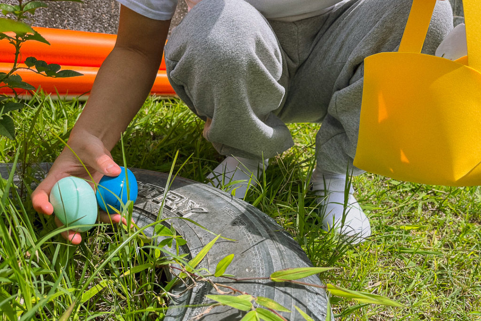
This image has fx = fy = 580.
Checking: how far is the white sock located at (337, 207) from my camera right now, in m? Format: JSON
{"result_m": 0.80}
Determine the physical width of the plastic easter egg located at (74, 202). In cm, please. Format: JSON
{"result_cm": 4}
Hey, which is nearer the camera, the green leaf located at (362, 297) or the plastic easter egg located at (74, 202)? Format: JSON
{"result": "green leaf"}
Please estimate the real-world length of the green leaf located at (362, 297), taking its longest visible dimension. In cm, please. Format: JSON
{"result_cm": 7}
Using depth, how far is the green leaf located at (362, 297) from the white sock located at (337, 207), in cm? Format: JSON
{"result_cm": 31}
